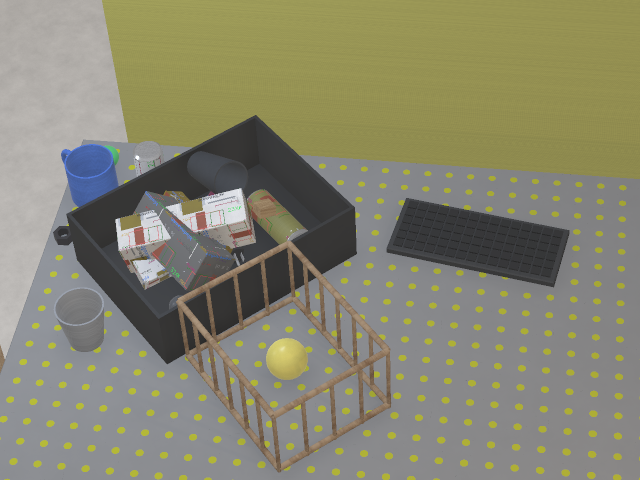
the box at (197, 215) camera distance ... 8.6ft.
the ball at (286, 359) camera distance ... 8.3ft.
the keyboard at (479, 242) camera distance ... 9.0ft.
